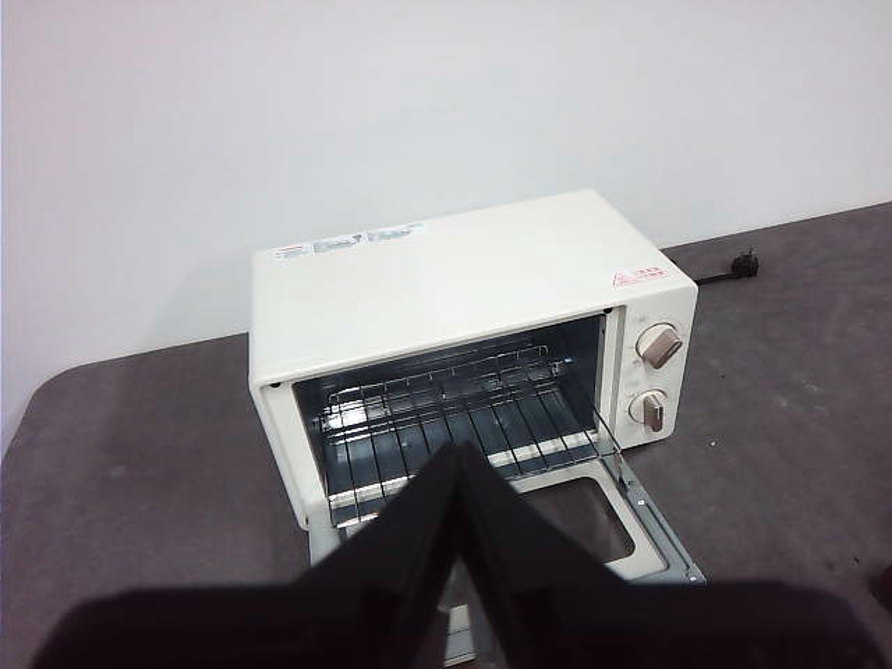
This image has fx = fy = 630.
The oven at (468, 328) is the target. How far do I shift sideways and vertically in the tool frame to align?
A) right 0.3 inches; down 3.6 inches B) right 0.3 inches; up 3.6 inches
A
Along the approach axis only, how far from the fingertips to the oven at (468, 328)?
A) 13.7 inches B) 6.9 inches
A
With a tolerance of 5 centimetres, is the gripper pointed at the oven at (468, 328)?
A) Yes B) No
B
